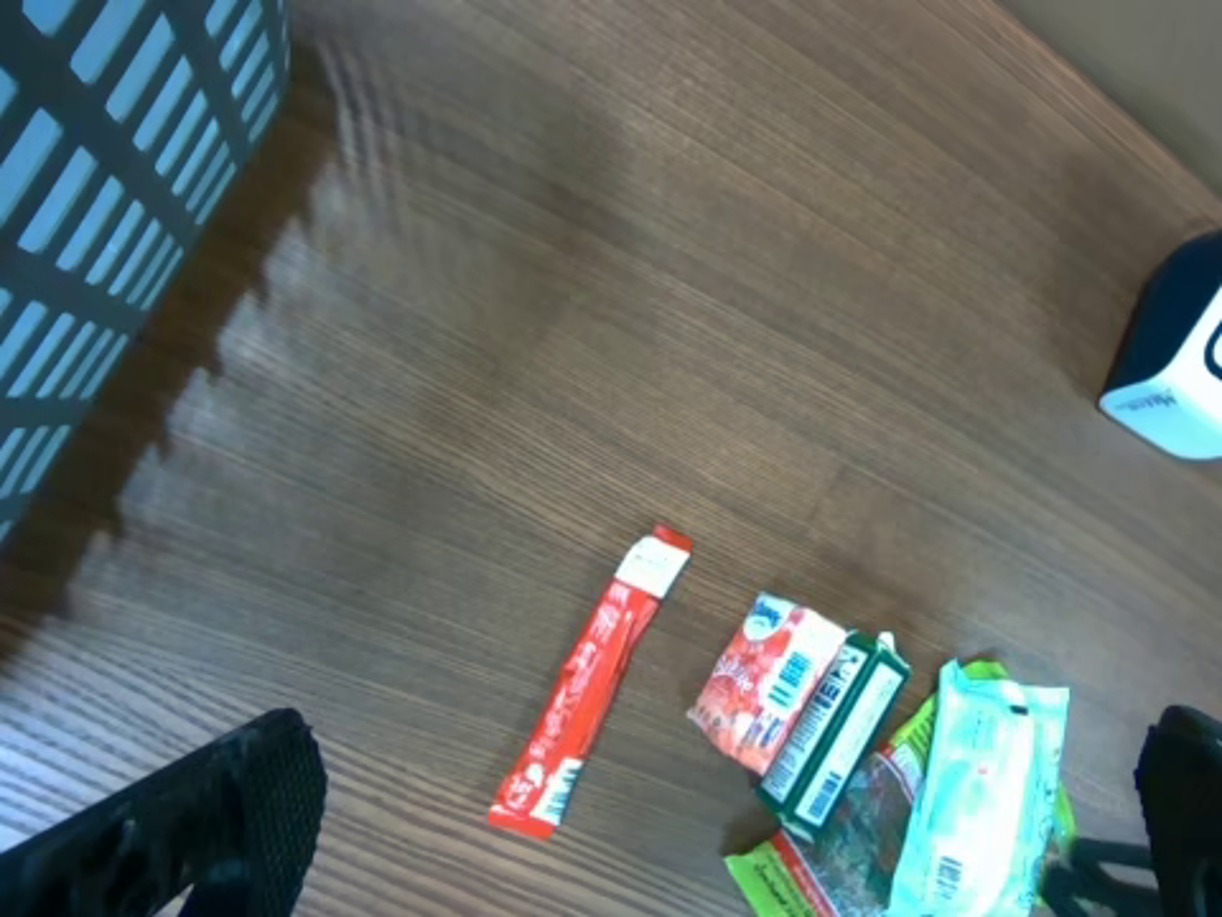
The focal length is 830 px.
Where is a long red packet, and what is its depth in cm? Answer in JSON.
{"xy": [533, 798], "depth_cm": 37.3}
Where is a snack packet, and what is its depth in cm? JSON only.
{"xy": [780, 650], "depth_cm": 37.1}
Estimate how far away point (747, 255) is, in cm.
41.9
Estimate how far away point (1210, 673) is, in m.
0.527
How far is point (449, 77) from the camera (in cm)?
37.1
